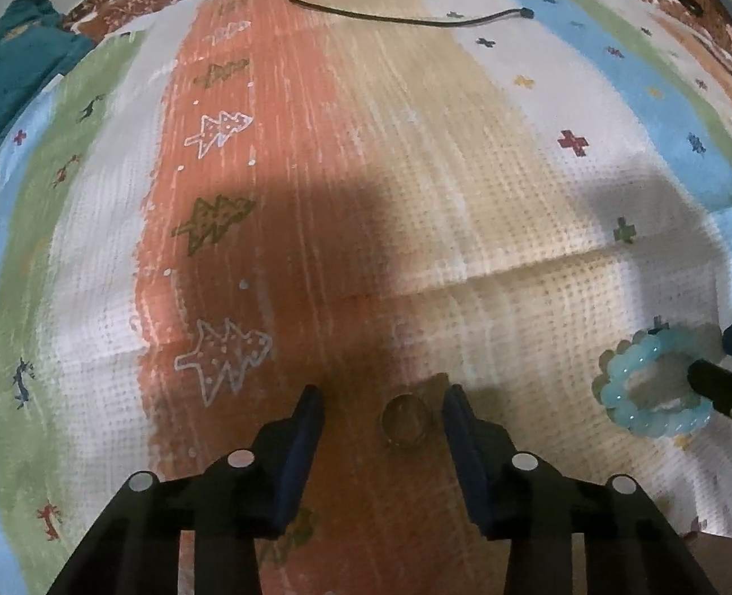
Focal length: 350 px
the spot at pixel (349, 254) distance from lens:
0.14 m
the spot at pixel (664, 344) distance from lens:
0.11 m
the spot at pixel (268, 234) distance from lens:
0.14 m
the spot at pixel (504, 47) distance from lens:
0.19 m
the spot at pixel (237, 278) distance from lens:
0.13 m
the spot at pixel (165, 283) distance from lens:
0.13 m
